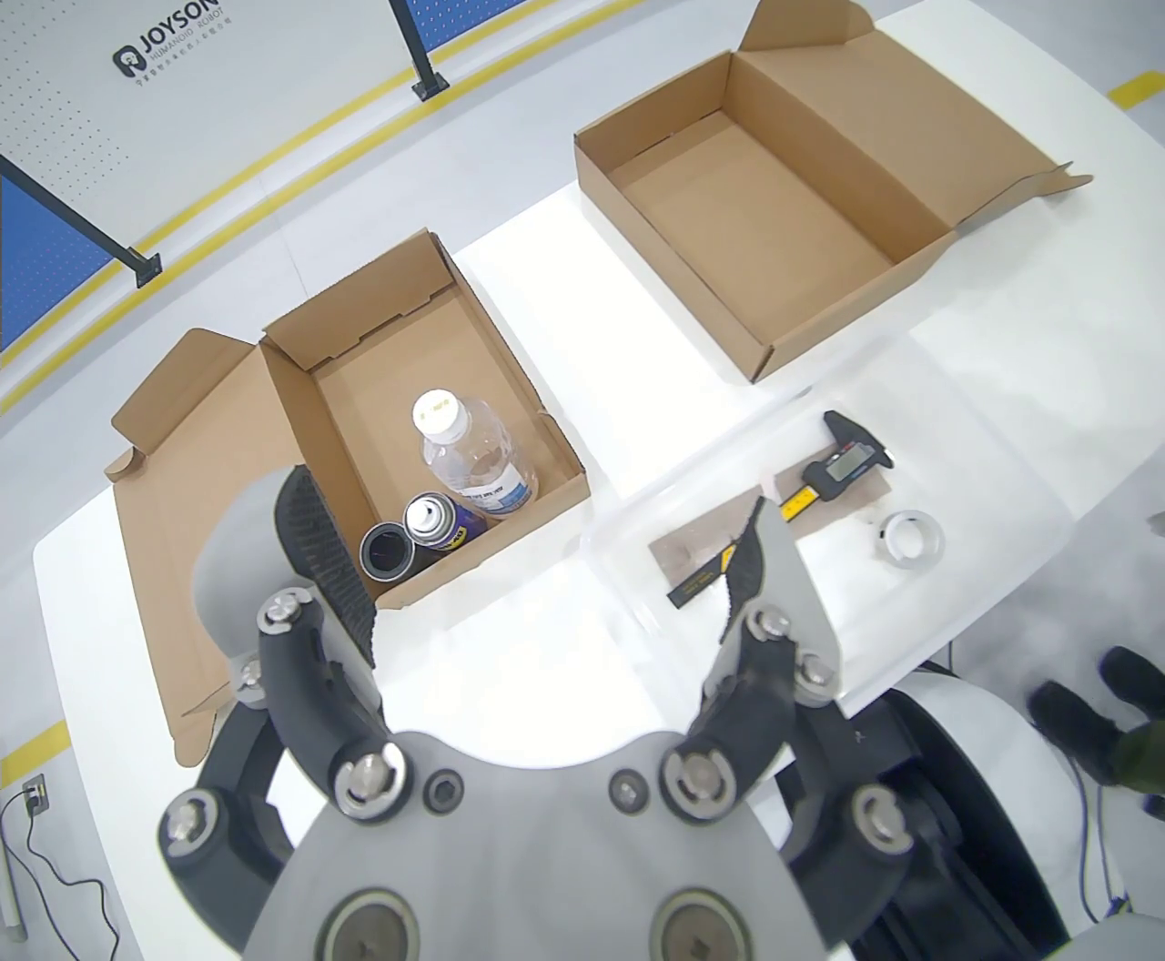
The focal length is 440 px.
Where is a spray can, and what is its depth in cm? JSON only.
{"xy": [439, 521], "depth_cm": 33.1}
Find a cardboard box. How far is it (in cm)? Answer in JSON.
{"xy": [790, 181], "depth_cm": 47.0}
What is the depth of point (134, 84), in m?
1.303
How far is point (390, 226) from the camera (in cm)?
163.4
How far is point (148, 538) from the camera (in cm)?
46.1
